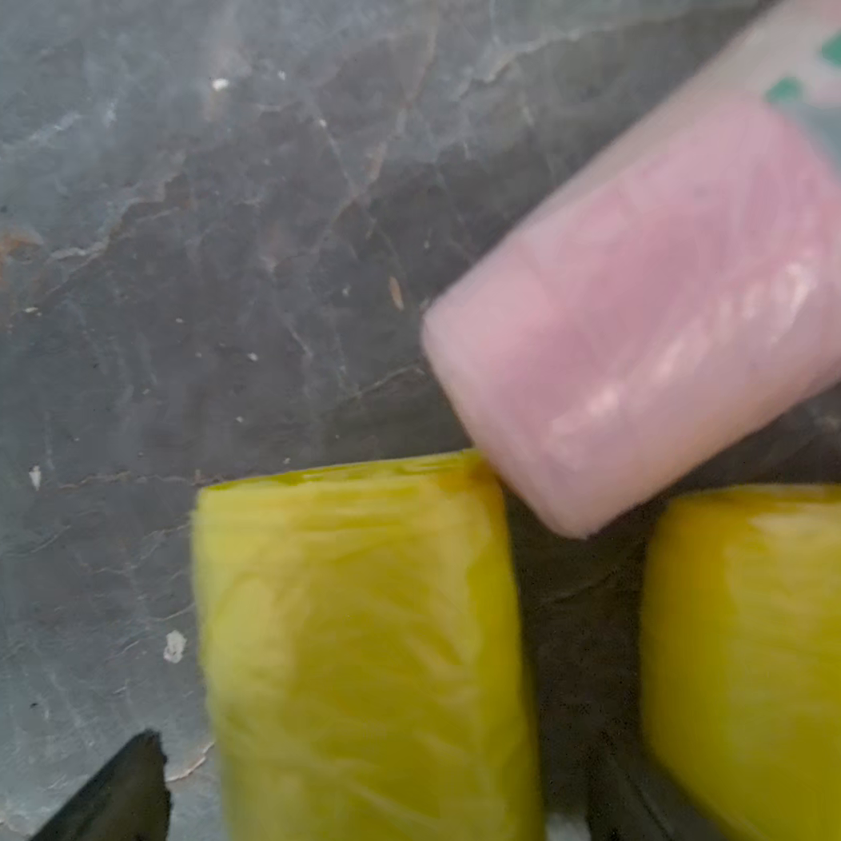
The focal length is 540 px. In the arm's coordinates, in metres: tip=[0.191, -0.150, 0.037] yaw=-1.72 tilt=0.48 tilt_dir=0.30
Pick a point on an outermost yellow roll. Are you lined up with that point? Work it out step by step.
Outermost yellow roll: at (369, 684)
Where the gripper would land: (369, 768)
Error right in the picture ≈ 0.005 m
Error up in the picture ≈ 0.022 m
Picture right, in the arm's axes = (cos(yaw), sin(yaw)) = (cos(-1.72), sin(-1.72)) = (-0.149, -0.989)
Picture up, in the arm's axes = (-sin(yaw), cos(yaw)) = (0.989, -0.149)
Move = error right × picture right + error up × picture up = 0.005 × (-0.149, -0.989) + 0.022 × (0.989, -0.149) = (0.021, -0.008) m
Target = tip + move = (0.191, -0.150) + (0.021, -0.008) = (0.212, -0.158) m
Length of the move = √(0.021² + (-0.008)²) = 0.022 m
Lined up (within 0.02 m)? 0.022 ≥ 0.02, so no
